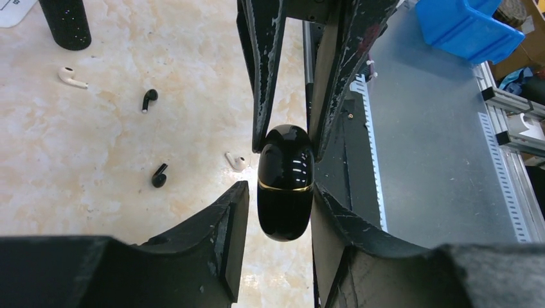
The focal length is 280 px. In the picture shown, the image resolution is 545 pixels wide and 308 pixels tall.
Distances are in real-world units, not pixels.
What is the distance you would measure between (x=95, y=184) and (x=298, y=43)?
39.0 centimetres

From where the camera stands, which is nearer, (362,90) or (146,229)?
(146,229)

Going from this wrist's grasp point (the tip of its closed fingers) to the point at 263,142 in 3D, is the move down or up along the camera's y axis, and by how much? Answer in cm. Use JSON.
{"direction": "up", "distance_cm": 2.4}

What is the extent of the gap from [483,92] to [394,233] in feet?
1.727

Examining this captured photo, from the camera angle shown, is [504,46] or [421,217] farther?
[504,46]

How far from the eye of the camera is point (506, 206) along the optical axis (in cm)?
58.5

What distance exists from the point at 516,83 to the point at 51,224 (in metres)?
2.964

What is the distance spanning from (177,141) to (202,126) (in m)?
0.040

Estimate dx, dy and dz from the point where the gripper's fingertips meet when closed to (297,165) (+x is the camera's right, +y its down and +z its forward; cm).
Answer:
(0.8, -1.5, -3.9)

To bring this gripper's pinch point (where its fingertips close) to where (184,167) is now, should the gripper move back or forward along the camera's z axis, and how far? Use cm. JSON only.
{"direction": "forward", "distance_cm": 19.4}

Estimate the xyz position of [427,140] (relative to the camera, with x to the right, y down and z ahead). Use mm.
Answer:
(300, -28, 552)

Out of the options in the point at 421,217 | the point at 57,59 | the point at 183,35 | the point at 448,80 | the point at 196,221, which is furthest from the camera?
the point at 448,80

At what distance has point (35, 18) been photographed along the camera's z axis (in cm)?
33.1

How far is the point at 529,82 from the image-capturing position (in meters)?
2.133

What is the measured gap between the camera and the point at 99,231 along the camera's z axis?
11.18 inches

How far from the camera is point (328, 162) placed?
1.418ft

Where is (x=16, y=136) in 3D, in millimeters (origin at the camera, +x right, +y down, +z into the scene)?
(-269, -18, 283)

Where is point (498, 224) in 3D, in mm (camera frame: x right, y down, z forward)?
(446, 142, 553)

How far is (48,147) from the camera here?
0.956ft

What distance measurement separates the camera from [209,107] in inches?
15.18

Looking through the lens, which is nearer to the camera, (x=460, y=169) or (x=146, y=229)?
(x=146, y=229)

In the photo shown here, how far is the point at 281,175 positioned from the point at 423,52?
0.710 m

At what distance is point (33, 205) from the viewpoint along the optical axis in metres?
0.270

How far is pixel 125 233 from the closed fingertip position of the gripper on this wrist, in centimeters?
22.5

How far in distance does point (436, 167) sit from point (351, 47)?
1.689 ft

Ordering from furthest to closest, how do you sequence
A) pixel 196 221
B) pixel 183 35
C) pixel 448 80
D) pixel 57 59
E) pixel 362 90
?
pixel 448 80, pixel 362 90, pixel 183 35, pixel 57 59, pixel 196 221

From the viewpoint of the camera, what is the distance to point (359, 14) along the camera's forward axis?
0.101 m
